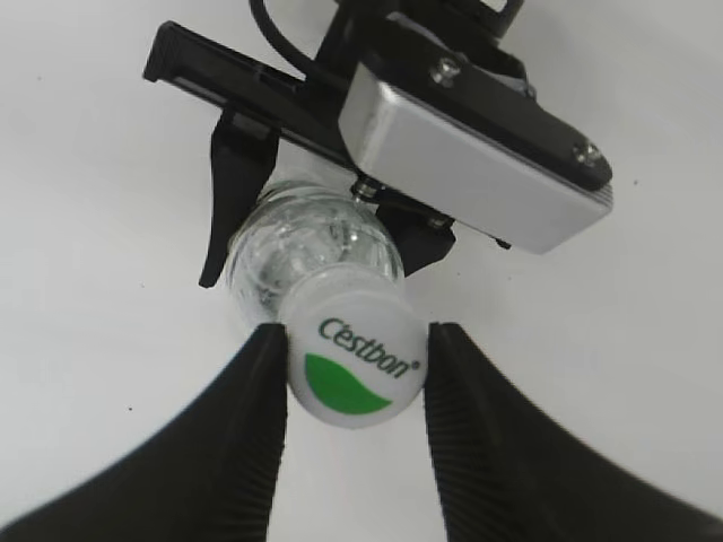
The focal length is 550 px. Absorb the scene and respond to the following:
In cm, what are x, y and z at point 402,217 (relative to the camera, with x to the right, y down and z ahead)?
(1.5, -1.3, 22.2)

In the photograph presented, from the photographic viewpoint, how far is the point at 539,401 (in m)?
0.327

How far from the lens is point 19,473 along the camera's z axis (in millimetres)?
282

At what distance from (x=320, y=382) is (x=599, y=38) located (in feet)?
0.892

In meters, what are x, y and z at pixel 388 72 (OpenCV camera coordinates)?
(0.005, -0.039, 0.121)

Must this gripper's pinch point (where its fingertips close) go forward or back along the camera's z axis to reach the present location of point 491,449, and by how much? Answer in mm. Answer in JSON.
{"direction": "back", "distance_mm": 47}

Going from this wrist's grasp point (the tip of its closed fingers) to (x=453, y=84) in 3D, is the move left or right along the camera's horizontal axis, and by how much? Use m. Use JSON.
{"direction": "right", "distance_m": 0.021}

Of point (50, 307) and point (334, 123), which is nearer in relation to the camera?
point (334, 123)

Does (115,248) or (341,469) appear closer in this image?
(115,248)

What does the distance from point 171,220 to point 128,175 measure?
29 millimetres

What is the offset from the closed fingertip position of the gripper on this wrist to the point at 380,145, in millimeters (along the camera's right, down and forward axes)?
(5, -50, 6)

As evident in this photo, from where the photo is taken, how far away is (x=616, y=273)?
324 millimetres

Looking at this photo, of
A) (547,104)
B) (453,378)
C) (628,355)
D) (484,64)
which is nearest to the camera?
(453,378)

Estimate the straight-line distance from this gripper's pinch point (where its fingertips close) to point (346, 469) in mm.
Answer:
215

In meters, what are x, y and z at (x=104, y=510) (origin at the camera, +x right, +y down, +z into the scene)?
(-0.028, 0.028, 0.060)

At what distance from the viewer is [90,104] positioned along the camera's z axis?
0.869 feet

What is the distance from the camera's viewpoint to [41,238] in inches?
10.60

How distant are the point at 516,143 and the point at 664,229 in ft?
0.788

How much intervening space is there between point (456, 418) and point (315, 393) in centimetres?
3.2

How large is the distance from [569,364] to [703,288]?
94 millimetres

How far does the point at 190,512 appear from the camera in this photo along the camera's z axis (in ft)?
0.197

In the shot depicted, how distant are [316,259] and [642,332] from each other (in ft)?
0.816

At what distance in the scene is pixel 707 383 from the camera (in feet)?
1.137

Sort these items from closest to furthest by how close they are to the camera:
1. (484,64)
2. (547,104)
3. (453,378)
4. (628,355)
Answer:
(453,378)
(484,64)
(547,104)
(628,355)

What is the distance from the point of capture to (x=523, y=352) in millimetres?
321

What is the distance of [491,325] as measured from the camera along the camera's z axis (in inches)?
12.39

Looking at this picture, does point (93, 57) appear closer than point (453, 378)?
No
